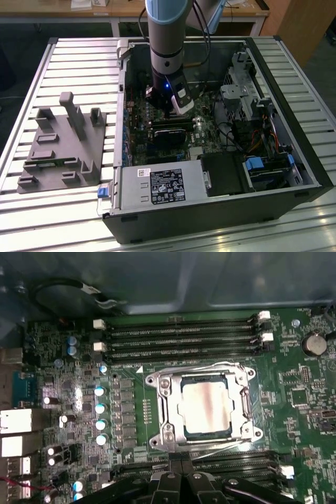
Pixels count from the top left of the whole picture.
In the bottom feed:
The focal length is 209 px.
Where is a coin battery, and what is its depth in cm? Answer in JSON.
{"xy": [314, 343], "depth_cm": 19.6}
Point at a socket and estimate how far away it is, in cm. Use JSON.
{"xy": [189, 369], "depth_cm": 18.9}
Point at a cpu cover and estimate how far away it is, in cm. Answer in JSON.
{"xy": [167, 410], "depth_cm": 18.3}
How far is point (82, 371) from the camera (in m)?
0.188
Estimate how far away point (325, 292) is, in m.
0.185
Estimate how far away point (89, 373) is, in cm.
18.8
